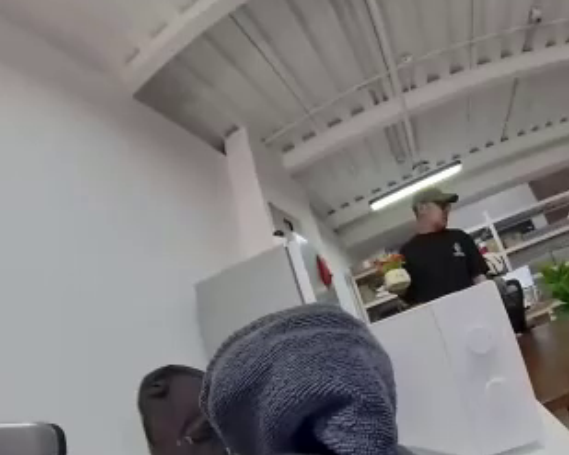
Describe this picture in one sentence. A tilted view shows a dark blue-grey towel close to the camera, with a white appliance with round knobs behind it and a person in a cap and black T-shirt standing further back.
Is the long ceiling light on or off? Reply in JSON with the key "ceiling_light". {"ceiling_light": "on"}
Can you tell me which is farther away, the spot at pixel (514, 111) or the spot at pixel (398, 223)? The spot at pixel (398, 223)
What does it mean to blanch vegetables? Boil them briefly, then cool them in ice water.
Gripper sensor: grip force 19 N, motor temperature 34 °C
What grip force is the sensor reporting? 19 N
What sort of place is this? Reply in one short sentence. It is an indoor room with white walls, a ribbed metal ceiling and shelves at the back.
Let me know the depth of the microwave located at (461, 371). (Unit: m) Roughly 0.271 metres
